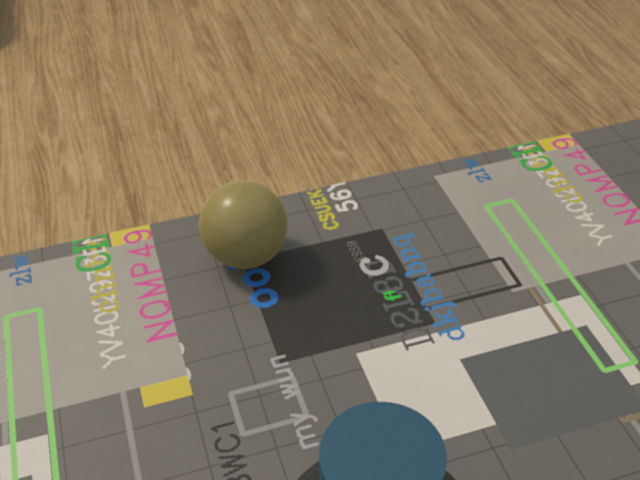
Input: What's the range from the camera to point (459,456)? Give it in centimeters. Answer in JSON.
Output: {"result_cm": 33.7}
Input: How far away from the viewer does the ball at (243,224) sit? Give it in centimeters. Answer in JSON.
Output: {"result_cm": 38.9}
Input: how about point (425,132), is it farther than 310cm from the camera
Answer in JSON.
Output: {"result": false}
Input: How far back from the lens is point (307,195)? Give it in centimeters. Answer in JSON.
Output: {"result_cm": 45.9}
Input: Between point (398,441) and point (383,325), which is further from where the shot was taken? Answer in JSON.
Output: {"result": "point (383,325)"}
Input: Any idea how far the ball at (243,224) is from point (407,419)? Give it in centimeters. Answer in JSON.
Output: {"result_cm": 19.8}
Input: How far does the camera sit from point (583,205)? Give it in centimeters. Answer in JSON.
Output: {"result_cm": 44.9}
